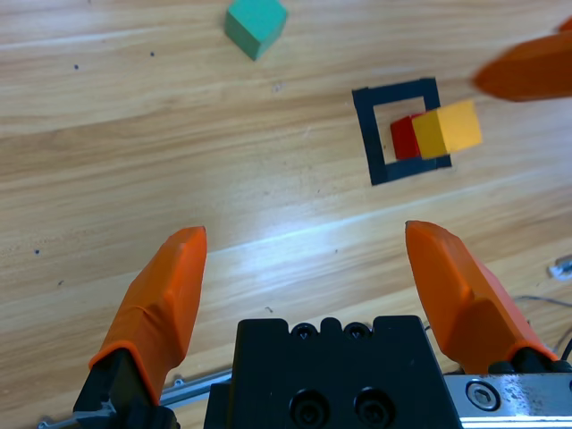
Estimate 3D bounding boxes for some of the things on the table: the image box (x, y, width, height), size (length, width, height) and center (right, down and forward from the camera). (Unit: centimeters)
1. red cube: [391, 114, 32, 46], [4.0, 1.2, 3.7], [12.2, -7.8, 36.3] cm

